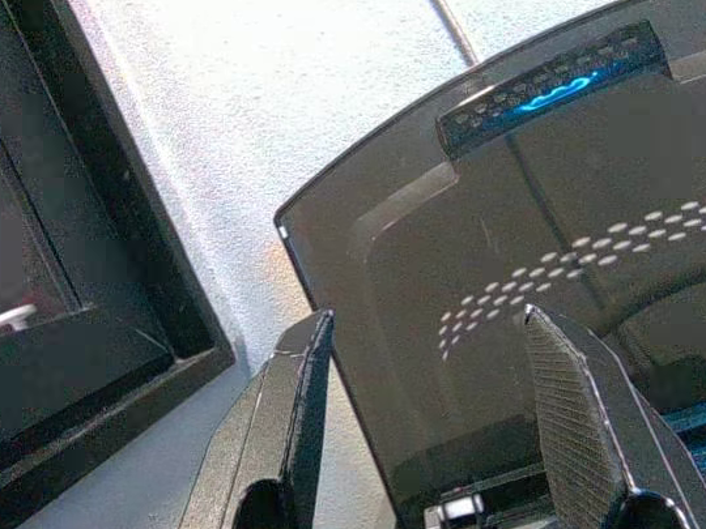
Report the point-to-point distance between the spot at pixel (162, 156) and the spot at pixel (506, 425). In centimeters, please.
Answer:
approximately 45.8 cm
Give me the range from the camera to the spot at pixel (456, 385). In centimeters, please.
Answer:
approximately 41.6 cm
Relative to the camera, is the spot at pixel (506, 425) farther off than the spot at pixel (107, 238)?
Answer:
nope
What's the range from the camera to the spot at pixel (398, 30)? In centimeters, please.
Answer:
approximately 53.1 cm
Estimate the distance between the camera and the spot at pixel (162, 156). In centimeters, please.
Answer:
approximately 59.9 cm
